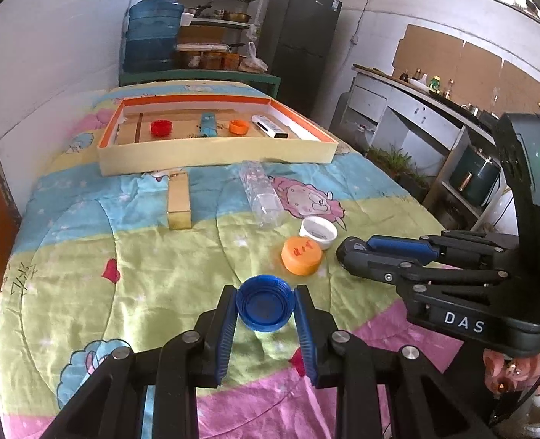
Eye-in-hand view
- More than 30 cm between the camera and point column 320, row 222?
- Nope
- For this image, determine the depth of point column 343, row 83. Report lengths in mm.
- 2018 mm
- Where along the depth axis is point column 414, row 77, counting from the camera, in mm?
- 1331 mm
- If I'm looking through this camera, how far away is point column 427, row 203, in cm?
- 111.6 cm
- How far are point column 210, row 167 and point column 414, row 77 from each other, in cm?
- 194.3 cm
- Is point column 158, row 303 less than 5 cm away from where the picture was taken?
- Nope
